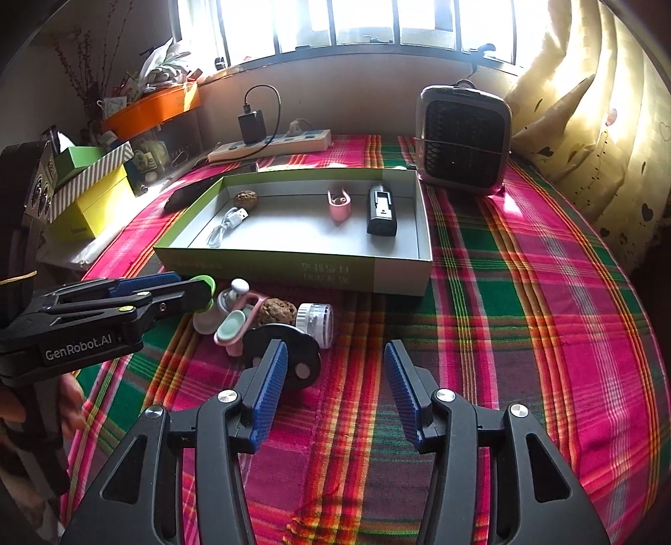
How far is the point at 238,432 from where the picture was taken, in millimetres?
Roughly 64 millimetres.

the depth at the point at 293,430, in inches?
Roughly 4.9 inches.

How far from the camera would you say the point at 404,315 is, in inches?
Roughly 6.8 inches.

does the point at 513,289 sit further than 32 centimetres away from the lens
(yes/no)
No.

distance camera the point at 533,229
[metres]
Roughly 0.229 metres.

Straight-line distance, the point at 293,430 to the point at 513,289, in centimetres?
Roughly 19.3 centimetres.

